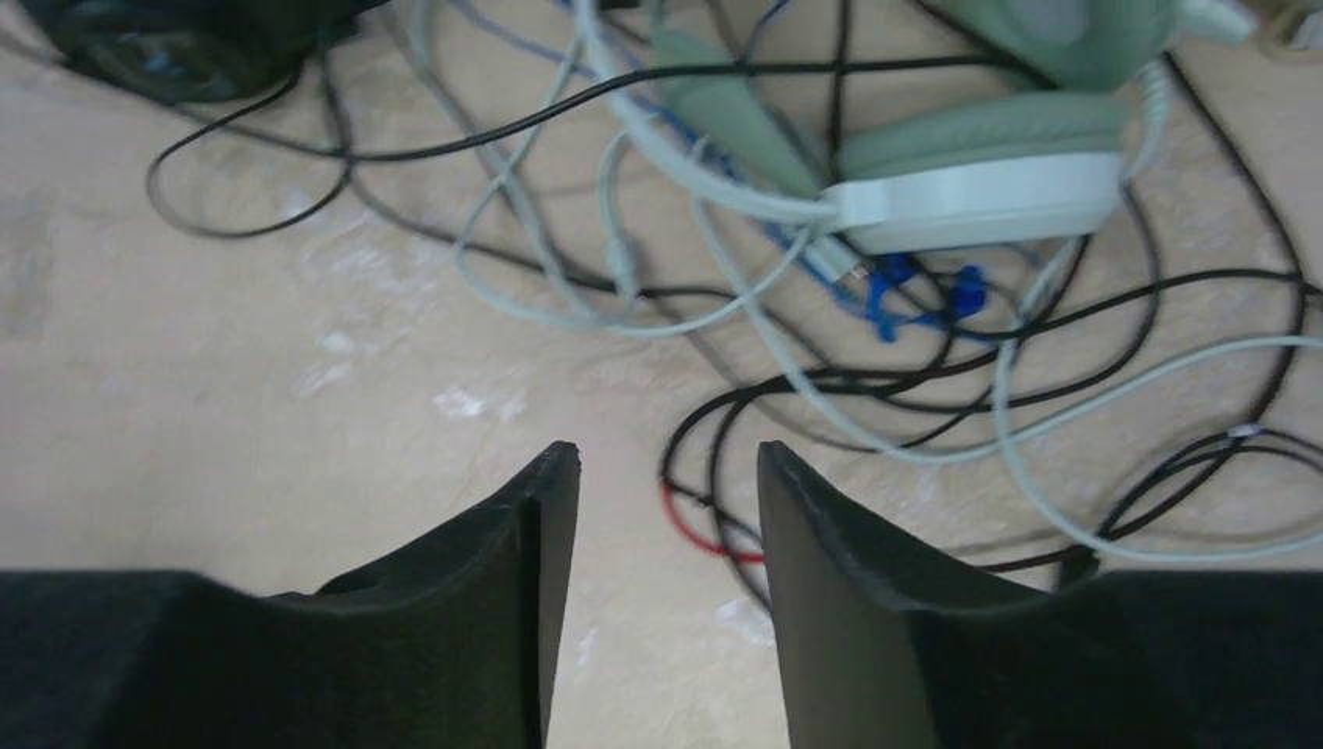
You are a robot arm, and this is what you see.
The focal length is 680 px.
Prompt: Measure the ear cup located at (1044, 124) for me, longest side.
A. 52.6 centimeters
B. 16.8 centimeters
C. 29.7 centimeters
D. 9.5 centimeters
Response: D. 9.5 centimeters

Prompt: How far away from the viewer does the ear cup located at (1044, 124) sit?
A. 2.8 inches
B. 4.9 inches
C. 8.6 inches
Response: C. 8.6 inches

